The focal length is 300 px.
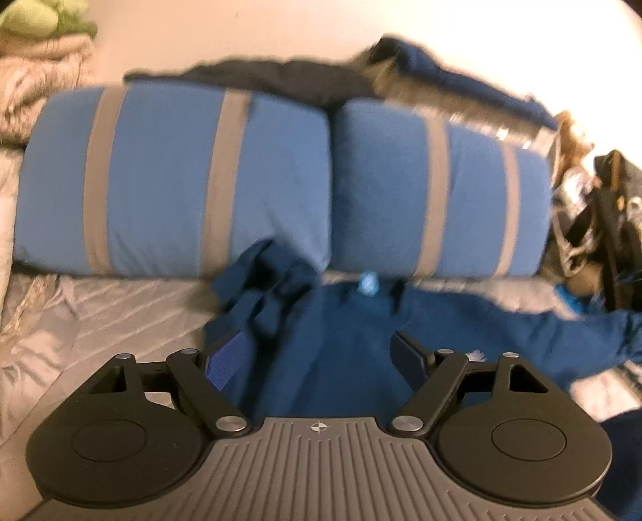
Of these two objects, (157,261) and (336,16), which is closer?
(157,261)

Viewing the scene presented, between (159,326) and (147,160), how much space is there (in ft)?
0.747

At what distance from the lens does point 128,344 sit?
30.6 centimetres

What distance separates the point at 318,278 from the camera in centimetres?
38.2

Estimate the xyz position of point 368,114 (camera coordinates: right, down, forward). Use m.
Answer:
(0.082, -0.252, 0.436)

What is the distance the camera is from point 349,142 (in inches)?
17.30

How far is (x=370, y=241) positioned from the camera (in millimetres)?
475

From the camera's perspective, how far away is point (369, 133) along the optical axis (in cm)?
43.8

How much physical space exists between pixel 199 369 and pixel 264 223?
352mm

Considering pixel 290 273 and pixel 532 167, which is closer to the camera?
pixel 290 273

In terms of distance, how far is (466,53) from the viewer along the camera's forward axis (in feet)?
1.986

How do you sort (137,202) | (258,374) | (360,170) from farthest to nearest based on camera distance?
(360,170) → (137,202) → (258,374)

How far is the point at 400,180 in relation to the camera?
1.487 ft

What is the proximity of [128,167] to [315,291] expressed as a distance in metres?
0.309

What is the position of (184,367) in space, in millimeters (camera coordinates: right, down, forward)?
(-43, 32, 84)

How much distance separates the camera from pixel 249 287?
371 mm

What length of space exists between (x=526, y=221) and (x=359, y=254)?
38.9 centimetres

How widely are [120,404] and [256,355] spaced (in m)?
0.247

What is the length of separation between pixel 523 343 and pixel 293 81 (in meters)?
0.561

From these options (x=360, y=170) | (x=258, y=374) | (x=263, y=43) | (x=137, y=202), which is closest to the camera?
(x=258, y=374)

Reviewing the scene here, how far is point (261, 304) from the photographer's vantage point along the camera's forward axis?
35.0cm

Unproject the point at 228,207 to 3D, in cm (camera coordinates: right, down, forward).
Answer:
(-12.7, -8.5, 39.8)

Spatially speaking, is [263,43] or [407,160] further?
[263,43]
